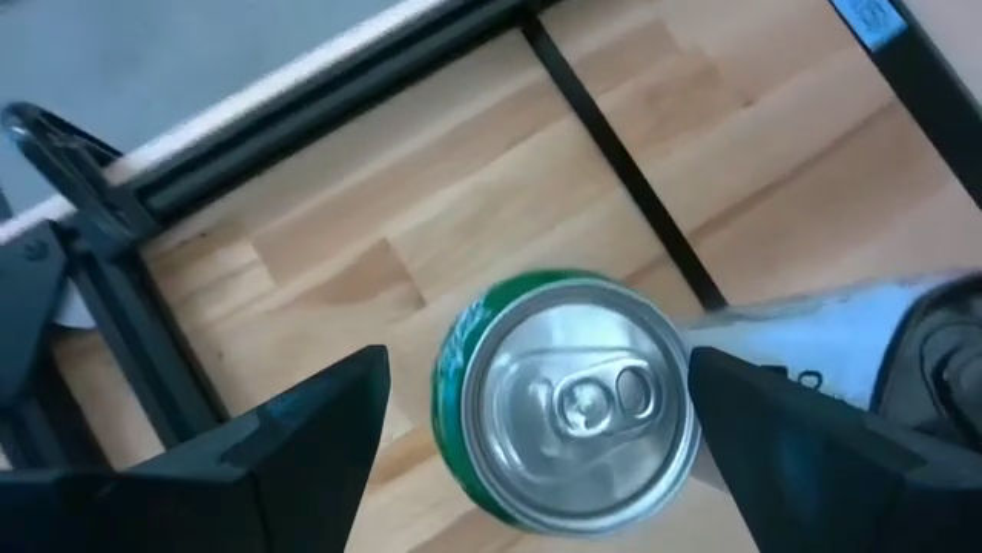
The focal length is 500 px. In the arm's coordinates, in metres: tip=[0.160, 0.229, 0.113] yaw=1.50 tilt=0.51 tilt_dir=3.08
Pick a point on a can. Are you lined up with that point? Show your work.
Can: at (594, 446)
Spot straight below the gripper: (540, 368)
Offset right in the image ~ 0.012 m
Offset up in the image ~ -0.017 m
Image right, in the arm's axes = (cos(yaw), sin(yaw)) = (cos(1.50), sin(1.50)) = (0.071, 0.997)
Image up, in the arm's axes = (-sin(yaw), cos(yaw)) = (-0.997, 0.071)
Move = offset right * image right + offset up * image up = 0.012 * (0.071, 0.997) + (-0.017) * (-0.997, 0.071) = (0.018, 0.011) m
New position = tip + move = (0.160, 0.229) + (0.018, 0.011) = (0.178, 0.240) m
Distance to move = sqrt(0.018**2 + 0.011**2) = 0.021 m
Lined up (within 0.02 m)? 0.021 >= 0.02, so no
